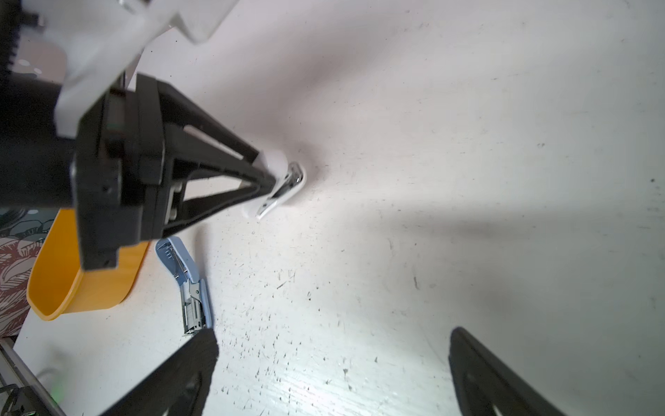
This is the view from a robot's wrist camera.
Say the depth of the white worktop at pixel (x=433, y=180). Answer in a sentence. The white worktop at pixel (x=433, y=180) sits 7.3 in from the camera.
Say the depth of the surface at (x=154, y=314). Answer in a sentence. The surface at (x=154, y=314) sits 11.6 in from the camera.
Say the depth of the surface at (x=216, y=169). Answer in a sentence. The surface at (x=216, y=169) sits 5.5 in from the camera.
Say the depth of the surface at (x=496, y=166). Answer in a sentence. The surface at (x=496, y=166) sits 6.6 in from the camera.
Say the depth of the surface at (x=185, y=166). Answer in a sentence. The surface at (x=185, y=166) sits 5.0 in from the camera.
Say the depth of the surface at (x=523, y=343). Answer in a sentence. The surface at (x=523, y=343) sits 5.4 in from the camera.
